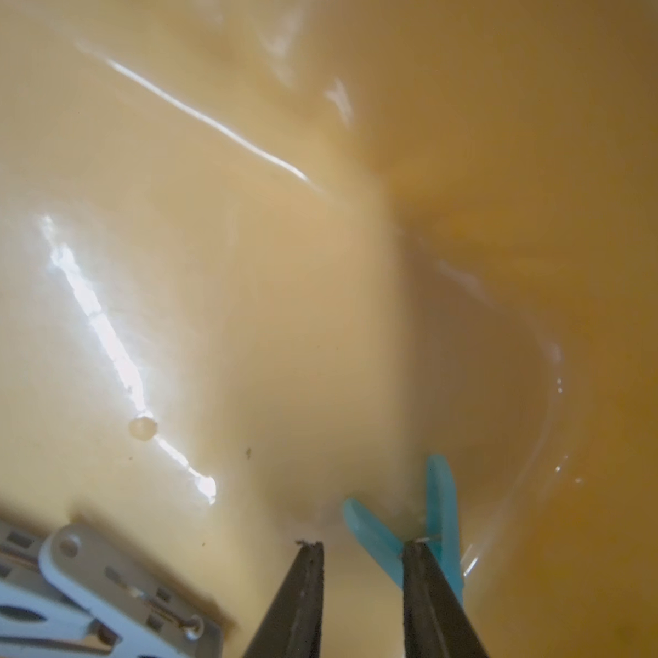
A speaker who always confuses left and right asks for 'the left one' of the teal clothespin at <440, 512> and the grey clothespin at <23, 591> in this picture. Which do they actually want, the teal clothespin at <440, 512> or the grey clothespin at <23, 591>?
the teal clothespin
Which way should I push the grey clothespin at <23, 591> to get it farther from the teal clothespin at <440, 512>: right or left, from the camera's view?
left
